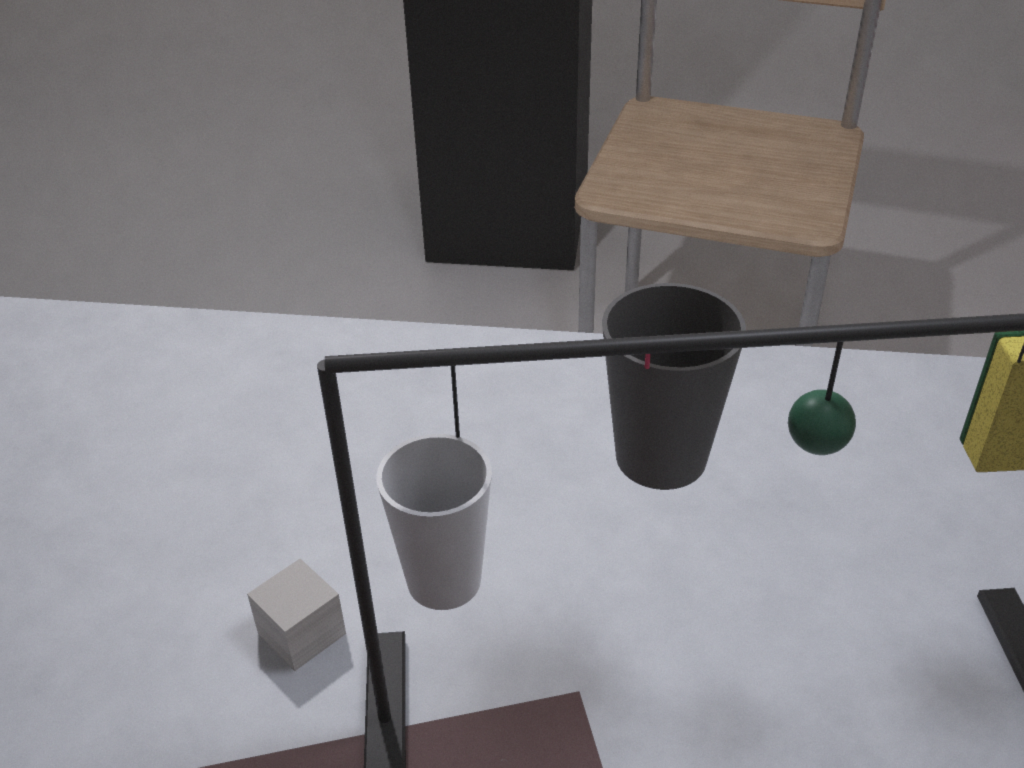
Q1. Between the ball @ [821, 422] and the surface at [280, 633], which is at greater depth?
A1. surface at [280, 633]

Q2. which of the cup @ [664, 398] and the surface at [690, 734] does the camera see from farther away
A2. surface at [690, 734]

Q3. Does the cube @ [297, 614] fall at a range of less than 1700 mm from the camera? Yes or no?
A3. yes

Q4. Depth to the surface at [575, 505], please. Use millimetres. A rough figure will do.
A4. 1025

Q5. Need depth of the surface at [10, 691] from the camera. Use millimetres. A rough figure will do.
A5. 885

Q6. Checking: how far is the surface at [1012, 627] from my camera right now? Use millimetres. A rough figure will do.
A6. 895

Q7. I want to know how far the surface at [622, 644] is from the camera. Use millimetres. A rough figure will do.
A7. 908

